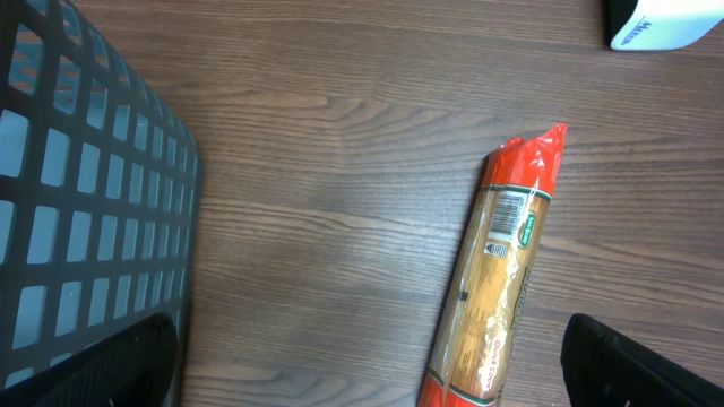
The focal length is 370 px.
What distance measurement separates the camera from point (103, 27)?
403 mm

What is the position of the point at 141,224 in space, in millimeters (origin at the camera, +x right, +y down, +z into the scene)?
(-151, 13, 249)

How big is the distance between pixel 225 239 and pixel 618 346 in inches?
13.89

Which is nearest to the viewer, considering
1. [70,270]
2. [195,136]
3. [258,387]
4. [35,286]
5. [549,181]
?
[35,286]

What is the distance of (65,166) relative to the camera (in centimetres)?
17.4

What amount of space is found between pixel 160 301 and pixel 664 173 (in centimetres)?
49.2

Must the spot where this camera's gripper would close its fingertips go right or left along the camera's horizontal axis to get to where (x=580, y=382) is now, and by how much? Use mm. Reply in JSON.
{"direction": "right", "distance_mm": 52}

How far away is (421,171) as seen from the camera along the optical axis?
14.89 inches

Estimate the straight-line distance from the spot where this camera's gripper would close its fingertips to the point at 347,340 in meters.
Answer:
0.280

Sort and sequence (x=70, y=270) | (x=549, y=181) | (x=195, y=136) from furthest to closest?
(x=195, y=136) → (x=549, y=181) → (x=70, y=270)

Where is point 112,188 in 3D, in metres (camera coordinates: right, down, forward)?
(-0.146, -0.010, 0.213)

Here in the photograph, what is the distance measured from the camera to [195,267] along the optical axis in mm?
366

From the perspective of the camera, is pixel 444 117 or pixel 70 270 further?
pixel 444 117

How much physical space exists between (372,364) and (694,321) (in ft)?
1.043

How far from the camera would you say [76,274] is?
0.609ft

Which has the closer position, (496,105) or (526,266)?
(526,266)

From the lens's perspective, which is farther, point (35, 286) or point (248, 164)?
point (248, 164)

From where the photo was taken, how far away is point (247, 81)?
0.393 metres

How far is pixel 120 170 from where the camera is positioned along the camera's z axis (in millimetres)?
219

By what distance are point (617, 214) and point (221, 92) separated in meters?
0.431

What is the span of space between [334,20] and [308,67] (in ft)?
0.200

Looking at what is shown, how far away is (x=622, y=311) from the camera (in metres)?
0.358

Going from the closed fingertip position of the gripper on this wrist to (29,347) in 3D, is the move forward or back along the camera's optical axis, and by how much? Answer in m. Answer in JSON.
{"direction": "forward", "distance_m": 0.065}

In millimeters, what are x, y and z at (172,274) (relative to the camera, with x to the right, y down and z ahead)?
(-160, 58, 307)

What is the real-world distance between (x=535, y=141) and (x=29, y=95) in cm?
33.9

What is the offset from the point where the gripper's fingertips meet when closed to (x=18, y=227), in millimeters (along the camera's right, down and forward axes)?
(-142, -24, 56)

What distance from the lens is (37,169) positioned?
6.25 inches
